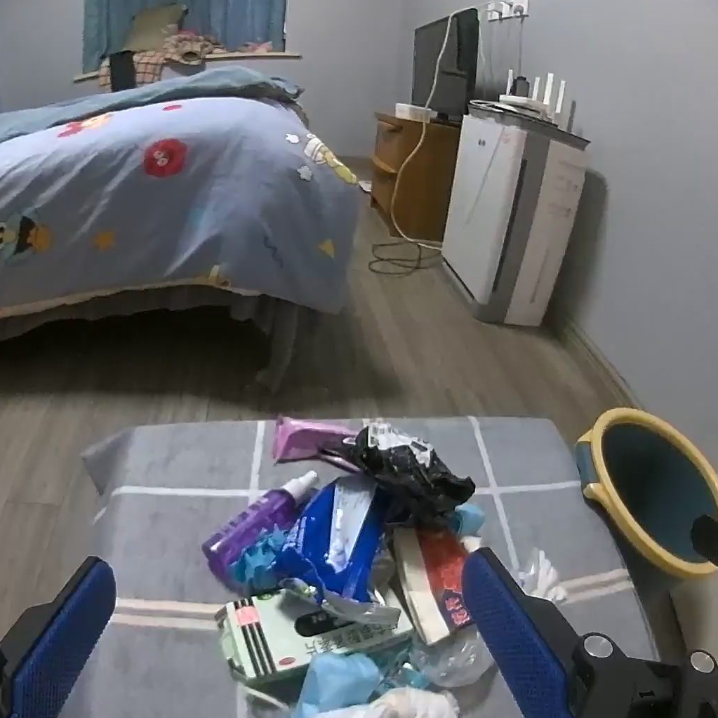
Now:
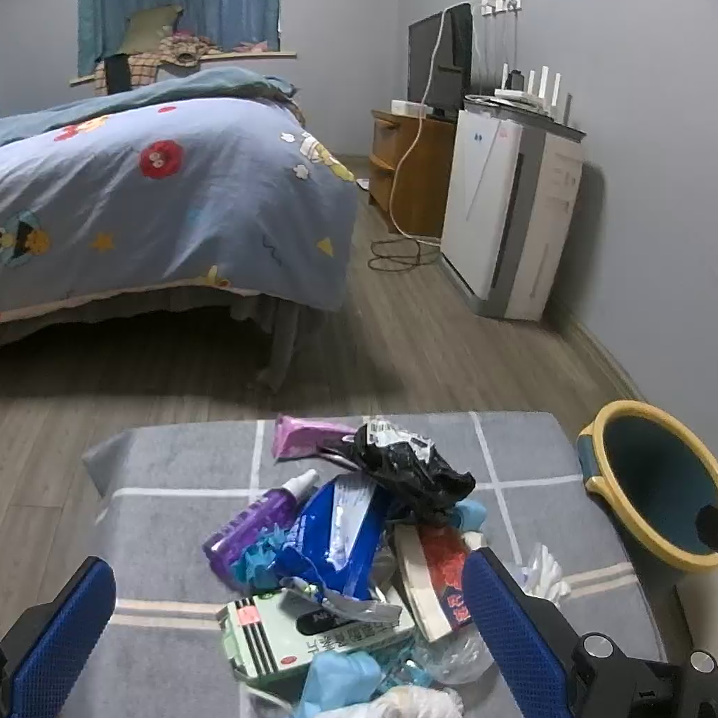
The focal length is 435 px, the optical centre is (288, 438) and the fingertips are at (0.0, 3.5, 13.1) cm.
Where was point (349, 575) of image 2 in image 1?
[348, 577]
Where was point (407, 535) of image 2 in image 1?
[406, 538]
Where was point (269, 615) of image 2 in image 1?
[268, 616]
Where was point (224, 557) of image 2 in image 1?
[224, 557]
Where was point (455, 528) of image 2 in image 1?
[454, 532]
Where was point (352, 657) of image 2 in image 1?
[351, 658]
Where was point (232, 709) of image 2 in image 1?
[230, 710]
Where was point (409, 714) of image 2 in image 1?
[406, 716]
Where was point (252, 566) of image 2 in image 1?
[251, 567]
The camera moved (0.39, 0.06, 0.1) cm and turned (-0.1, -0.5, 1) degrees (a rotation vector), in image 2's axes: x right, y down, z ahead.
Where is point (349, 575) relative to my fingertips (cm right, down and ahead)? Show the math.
In image 1: (348, 577)
Lens distortion: small
With the camera's turn undone = (348, 577) rotated by (0.1, 0.5, -1) degrees = (354, 575)
Shift in x = 354 − 349 = 5 px, too small to triangulate
Depth by eye ≈ 27.1 cm
Right of the camera ≈ 3.9 cm
Down from the camera ≈ 8.9 cm
Offset = (right, down, depth) − fingertips = (3.9, 8.9, 27.1) − (0.0, 3.5, 13.1) = (3.9, 5.4, 14.0) cm
Between the fingers? no
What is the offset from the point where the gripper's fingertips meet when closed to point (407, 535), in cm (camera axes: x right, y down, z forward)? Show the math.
In image 1: (406, 538)
Lens distortion: small
With the camera's turn undone = (406, 538) rotated by (0.1, 0.5, -1) degrees = (412, 535)
Shift in x = 412 − 407 = 5 px, too small to triangulate
Depth by eye ≈ 32.0 cm
Right of the camera ≈ 9.1 cm
Down from the camera ≈ 7.5 cm
Offset = (right, down, depth) − fingertips = (9.1, 7.5, 32.0) − (0.0, 3.5, 13.1) = (9.1, 4.0, 18.9) cm
Between the fingers? no
